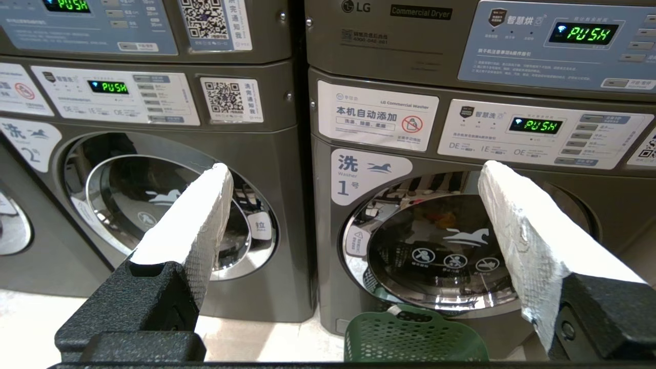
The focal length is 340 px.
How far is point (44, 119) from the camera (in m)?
0.666
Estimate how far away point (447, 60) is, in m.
0.460
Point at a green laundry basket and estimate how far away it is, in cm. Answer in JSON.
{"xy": [386, 339], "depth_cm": 92.0}
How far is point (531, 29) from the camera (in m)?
0.415
